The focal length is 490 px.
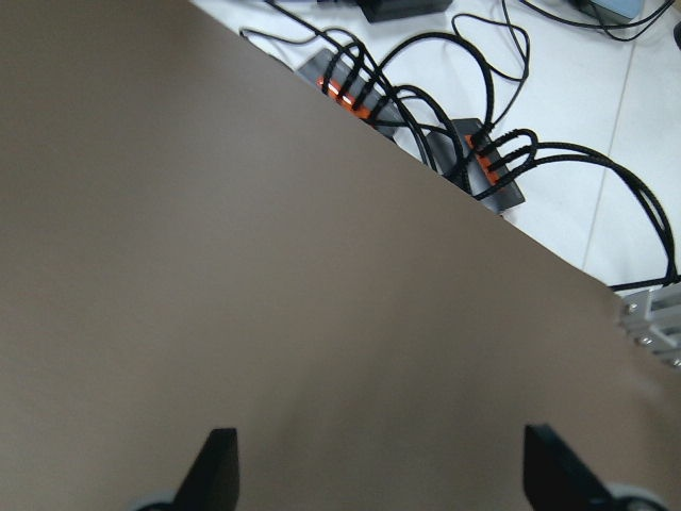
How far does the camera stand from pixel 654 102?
1.945ft

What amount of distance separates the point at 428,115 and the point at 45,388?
0.327m

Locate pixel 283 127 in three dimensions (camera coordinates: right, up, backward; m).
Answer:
(-0.034, 0.079, -0.297)

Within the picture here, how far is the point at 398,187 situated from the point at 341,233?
0.177 feet

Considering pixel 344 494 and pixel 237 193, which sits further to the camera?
pixel 237 193

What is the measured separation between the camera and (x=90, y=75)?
26.0cm

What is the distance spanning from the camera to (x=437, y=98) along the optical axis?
44.3cm

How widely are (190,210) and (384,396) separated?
14.7 centimetres

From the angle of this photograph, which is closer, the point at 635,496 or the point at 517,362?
the point at 635,496

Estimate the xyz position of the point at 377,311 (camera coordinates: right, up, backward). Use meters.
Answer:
(0.021, -0.031, -0.289)

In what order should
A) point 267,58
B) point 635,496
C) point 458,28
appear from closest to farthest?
point 635,496
point 267,58
point 458,28

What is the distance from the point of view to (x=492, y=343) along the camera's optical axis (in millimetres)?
315

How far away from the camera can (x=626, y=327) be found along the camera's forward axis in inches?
13.76

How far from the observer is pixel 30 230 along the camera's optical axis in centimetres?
23.0

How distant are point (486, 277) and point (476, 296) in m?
0.017

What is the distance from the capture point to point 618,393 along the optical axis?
1.124ft

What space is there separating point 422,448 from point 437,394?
0.032m

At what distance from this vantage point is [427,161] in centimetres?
38.2

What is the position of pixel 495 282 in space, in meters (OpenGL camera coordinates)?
(0.102, -0.016, -0.329)

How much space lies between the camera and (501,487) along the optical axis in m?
0.290

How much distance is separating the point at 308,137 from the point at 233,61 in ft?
0.206

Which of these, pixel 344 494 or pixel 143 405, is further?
pixel 344 494

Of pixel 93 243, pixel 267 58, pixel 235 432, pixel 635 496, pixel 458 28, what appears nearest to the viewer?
pixel 635 496
